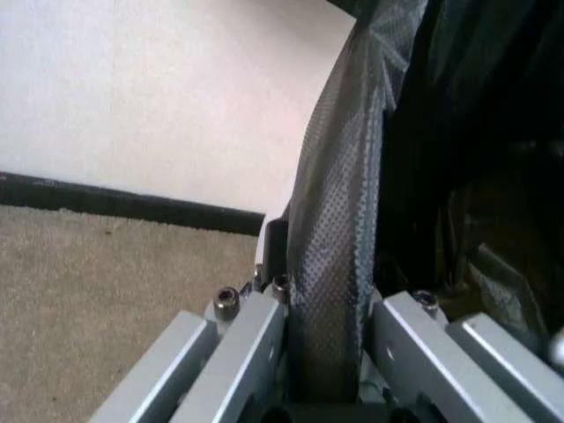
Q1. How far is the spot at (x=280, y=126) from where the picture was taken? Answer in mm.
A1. 514 mm

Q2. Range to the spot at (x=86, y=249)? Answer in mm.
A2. 489 mm

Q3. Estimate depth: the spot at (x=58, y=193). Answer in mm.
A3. 484 mm

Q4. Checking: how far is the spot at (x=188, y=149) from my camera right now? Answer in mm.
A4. 501 mm

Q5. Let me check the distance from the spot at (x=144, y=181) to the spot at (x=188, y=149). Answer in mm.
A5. 96 mm

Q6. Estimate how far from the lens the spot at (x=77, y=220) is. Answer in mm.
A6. 508 mm

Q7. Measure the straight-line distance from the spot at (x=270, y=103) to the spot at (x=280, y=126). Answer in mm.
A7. 43 mm

